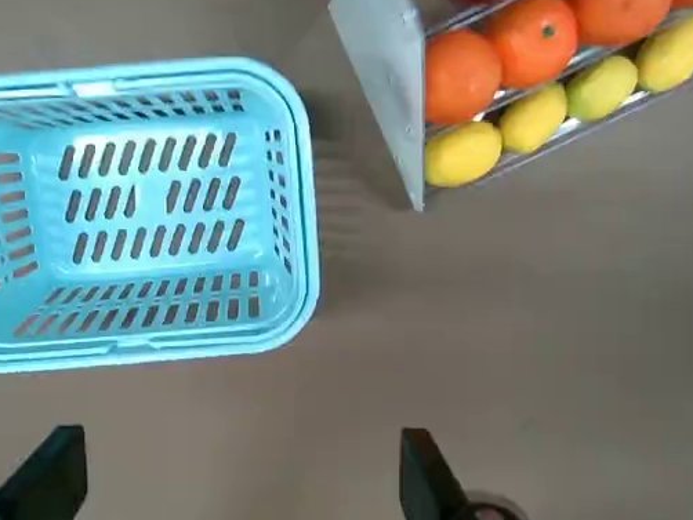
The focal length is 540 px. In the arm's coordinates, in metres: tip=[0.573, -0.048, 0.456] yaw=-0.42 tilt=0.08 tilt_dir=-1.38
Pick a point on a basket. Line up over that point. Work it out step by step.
Basket: at (300, 200)
Spot straight below the gripper: (254, 229)
Gap right in the image: about 0.038 m
Gap up in the image: about 0.045 m
Image right, in the arm's axes = (cos(yaw), sin(yaw)) = (cos(-0.42), sin(-0.42)) = (0.913, -0.408)
Image up, in the arm's axes = (-sin(yaw), cos(yaw)) = (0.408, 0.913)
Move = gap right * image right + gap up * image up = 0.038 * (0.913, -0.408) + 0.045 * (0.408, 0.913) = (0.053, 0.026) m
Target = tip + move = (0.573, -0.048) + (0.053, 0.026) = (0.626, -0.022) m
Distance to move = sqrt(0.053^2 + 0.026^2) = 0.059 m
Lined up already (within 0.02 m)? 0.059 >= 0.02, so no
